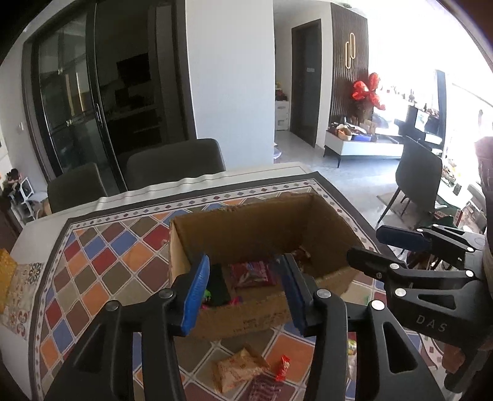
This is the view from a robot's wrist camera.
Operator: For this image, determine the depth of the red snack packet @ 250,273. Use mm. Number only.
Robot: 322
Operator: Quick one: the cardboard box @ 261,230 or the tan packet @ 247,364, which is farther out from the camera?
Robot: cardboard box
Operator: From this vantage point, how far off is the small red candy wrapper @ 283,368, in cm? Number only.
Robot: 19.3
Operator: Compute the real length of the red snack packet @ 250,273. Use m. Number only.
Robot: 0.070
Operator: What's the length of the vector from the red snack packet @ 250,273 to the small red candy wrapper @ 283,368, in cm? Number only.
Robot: 17.5
